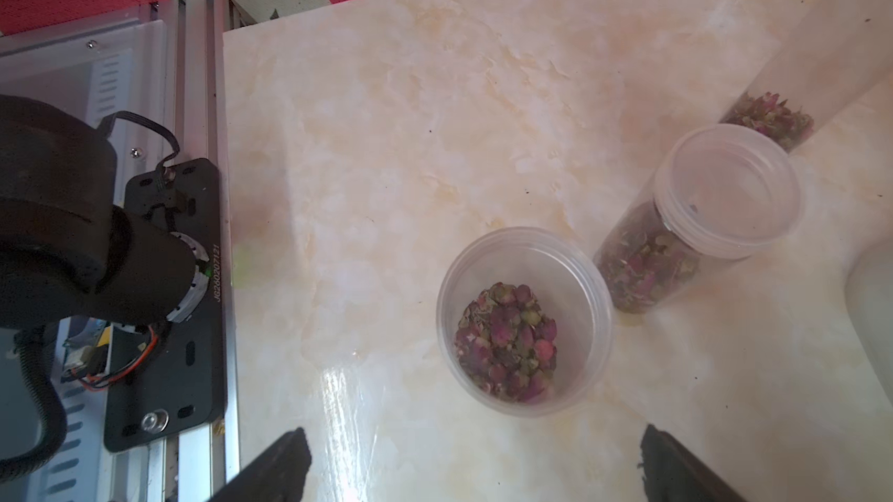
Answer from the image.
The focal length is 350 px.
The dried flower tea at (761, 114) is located 29.6 cm from the end effector's fingertips.
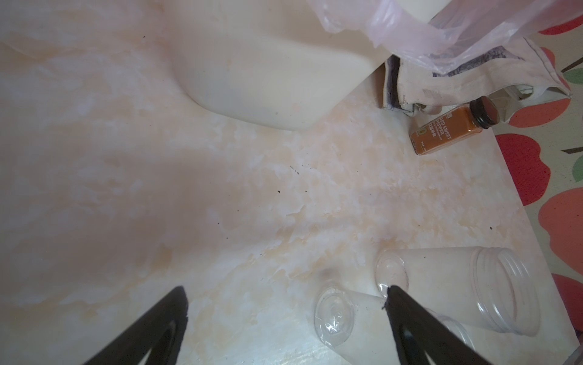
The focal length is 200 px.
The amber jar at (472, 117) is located 35.0 cm from the end effector's fingertips.
